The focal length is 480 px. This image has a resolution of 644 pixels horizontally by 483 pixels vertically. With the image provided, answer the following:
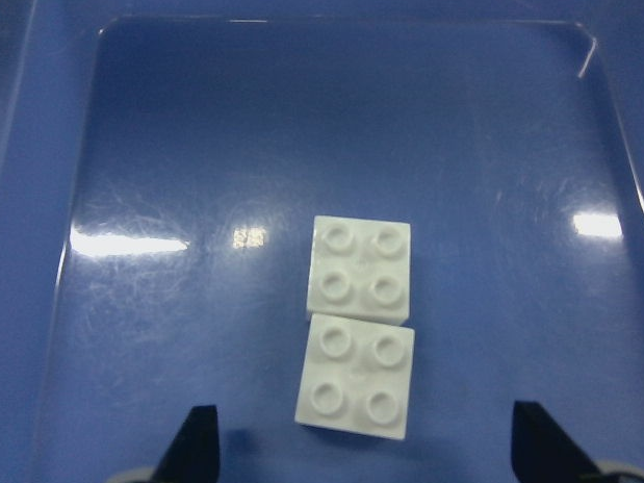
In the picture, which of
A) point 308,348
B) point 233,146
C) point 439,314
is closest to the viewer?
point 308,348

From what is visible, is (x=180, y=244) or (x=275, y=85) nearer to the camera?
(x=180, y=244)

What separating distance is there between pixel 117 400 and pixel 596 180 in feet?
0.635

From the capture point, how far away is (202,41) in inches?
8.14

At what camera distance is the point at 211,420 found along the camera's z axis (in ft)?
0.455

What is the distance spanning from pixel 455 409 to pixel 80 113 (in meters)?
0.179

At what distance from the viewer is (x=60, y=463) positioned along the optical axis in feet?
0.494

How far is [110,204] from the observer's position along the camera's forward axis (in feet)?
0.592

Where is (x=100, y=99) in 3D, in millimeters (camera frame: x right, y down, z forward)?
(-90, -58, 196)

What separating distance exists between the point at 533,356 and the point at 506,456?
1.35 inches

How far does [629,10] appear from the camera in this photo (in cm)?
19.6

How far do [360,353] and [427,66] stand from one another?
0.425ft

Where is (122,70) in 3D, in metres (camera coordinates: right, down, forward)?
(-0.083, -0.071, 0.201)

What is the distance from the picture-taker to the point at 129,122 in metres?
0.193

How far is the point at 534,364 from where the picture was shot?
6.46 inches

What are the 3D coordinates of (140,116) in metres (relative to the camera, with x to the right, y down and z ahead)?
(-0.073, -0.050, 0.194)

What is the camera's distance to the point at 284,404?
0.158m

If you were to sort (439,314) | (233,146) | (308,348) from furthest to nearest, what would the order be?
(233,146) → (439,314) → (308,348)

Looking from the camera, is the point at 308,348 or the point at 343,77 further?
the point at 343,77

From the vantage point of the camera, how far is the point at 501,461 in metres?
0.154

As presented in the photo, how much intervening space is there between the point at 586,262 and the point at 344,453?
0.364 ft

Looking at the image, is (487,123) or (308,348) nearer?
(308,348)

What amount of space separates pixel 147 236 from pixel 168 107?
0.056 meters
